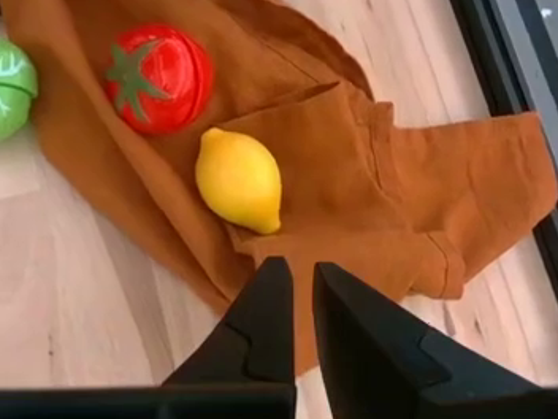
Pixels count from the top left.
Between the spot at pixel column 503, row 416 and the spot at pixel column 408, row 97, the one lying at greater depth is the spot at pixel column 408, row 97.
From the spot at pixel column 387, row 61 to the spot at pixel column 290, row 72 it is 81 mm.
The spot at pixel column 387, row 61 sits 348 mm from the camera.
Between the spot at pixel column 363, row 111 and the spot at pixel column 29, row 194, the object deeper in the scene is the spot at pixel column 363, row 111.
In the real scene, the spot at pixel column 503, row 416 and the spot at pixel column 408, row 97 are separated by 324 mm, point to point.
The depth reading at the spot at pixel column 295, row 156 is 291 mm.
